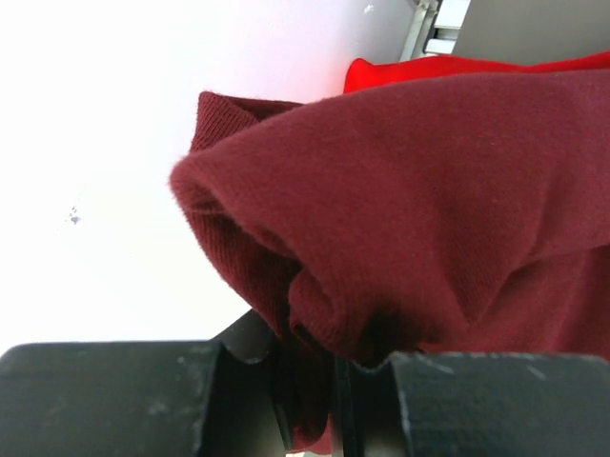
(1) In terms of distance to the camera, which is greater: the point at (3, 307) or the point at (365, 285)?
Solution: point at (3, 307)
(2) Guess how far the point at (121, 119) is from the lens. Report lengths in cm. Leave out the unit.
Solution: 18.7
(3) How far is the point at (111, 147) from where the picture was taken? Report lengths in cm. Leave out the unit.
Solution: 18.9
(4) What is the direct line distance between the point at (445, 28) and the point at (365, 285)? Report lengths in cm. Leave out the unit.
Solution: 26.3
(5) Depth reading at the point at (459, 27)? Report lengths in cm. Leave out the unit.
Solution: 25.4
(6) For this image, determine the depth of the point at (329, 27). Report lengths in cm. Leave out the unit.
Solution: 25.6
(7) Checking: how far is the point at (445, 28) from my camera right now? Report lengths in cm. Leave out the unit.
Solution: 26.4
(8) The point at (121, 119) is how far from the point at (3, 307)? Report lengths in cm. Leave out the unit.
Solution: 11.1
